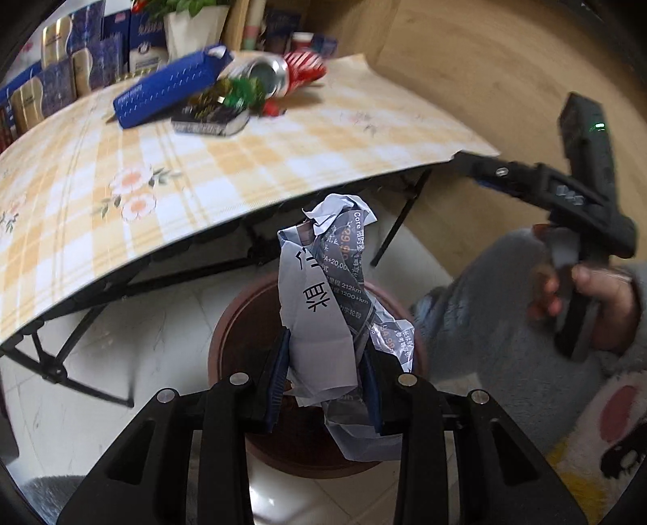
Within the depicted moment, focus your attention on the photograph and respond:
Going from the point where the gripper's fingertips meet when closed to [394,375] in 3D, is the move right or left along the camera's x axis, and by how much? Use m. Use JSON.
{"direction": "right", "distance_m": 0.026}

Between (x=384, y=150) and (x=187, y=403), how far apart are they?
0.897 ft

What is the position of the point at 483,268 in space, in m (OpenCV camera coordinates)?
(0.204, 0.000, 0.265)

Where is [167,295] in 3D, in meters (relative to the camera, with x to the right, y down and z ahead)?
(-0.423, 0.074, 0.587)

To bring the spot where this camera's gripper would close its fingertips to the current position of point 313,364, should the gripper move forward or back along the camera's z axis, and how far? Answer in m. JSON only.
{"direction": "back", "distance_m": 0.032}

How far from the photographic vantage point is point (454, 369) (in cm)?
30.0

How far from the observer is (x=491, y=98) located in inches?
18.09

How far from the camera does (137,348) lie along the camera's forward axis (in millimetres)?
484

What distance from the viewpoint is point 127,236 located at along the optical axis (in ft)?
0.376

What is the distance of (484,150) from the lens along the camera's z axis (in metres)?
0.421

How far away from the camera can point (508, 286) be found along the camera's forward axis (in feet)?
0.709

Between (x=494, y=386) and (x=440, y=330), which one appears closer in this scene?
(x=494, y=386)

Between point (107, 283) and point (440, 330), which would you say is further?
point (440, 330)

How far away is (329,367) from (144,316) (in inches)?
25.78

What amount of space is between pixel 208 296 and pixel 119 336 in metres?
0.291

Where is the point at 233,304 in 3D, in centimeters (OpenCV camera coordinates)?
(-10.2, 4.1, 27.3)

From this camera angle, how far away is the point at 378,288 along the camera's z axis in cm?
32.7

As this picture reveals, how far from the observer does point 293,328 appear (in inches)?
4.19

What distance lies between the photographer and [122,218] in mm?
120

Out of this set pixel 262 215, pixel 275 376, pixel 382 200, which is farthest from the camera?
pixel 382 200

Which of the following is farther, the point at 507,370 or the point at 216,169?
the point at 507,370

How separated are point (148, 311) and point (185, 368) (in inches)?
7.63

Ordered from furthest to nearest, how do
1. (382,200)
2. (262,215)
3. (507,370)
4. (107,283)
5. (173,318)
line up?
(382,200)
(173,318)
(507,370)
(262,215)
(107,283)

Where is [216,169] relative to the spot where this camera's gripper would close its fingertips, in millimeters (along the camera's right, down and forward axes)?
(-78, -108, 32)

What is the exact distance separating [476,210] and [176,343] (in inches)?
37.37

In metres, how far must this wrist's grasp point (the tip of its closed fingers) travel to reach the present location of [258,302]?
0.188

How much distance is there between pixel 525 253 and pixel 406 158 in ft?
0.563
